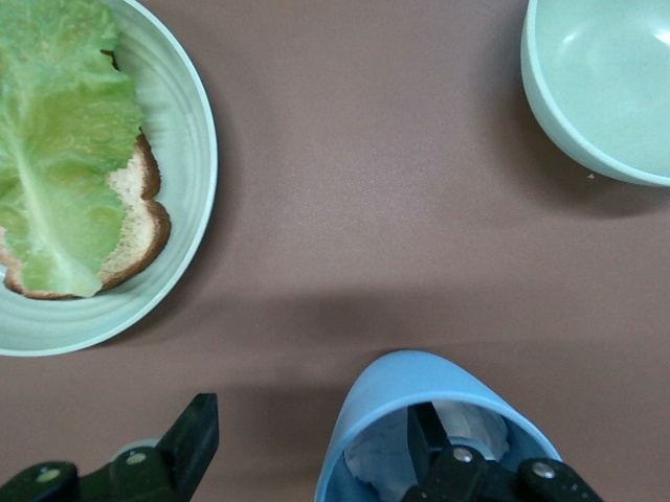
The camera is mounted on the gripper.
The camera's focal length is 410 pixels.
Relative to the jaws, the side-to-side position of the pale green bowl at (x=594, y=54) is 14.0 centimeters to the right.
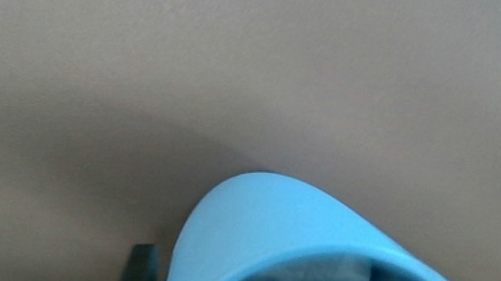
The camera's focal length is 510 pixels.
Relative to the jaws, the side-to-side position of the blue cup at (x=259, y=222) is 2.3 centimeters to the right.
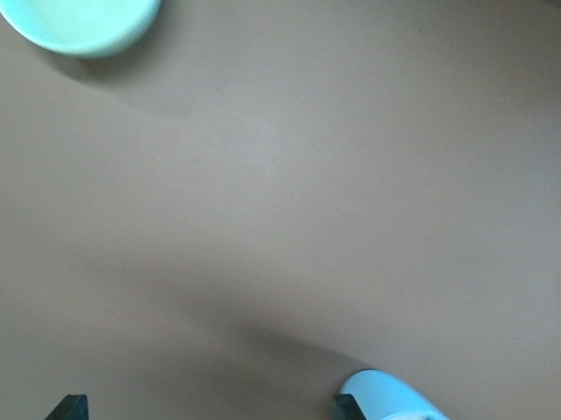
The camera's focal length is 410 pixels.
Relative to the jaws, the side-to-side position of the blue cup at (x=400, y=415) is 13.0 centimeters to the right.
